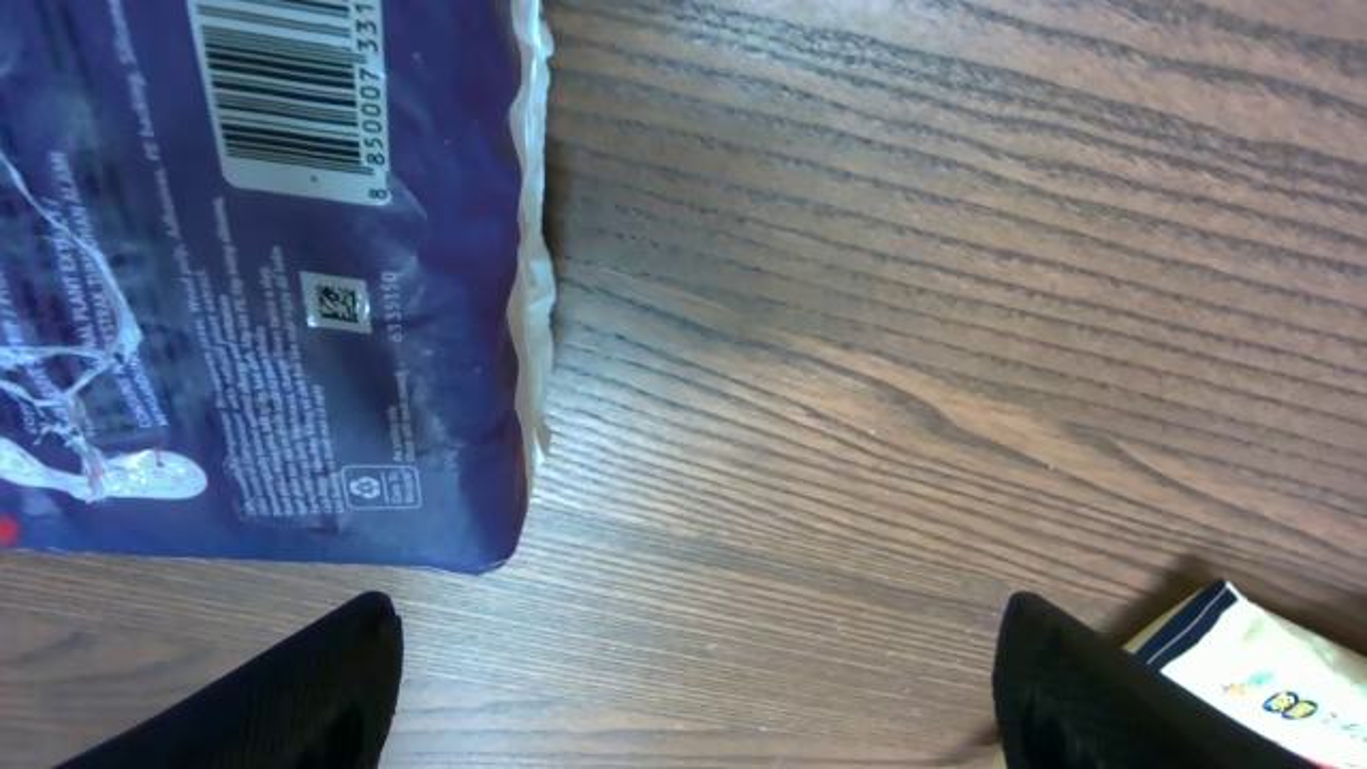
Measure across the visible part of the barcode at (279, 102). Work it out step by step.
Physical span ≈ 1.8 cm
Edge pixels: (210, 102), (385, 102)
Span in pixels = 385 - 210 = 175 px
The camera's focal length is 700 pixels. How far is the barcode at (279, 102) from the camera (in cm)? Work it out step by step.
Distance = focal length * physical span / span in pixels = 700 * 1.8 / 175 = 7.2 cm
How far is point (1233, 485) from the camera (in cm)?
21.0
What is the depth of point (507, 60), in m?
0.087
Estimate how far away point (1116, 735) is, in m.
0.069
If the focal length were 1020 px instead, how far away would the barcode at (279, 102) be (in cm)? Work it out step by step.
Distance = focal length * physical span / span in pixels = 1020 * 1.8 / 175 = 10.5 cm
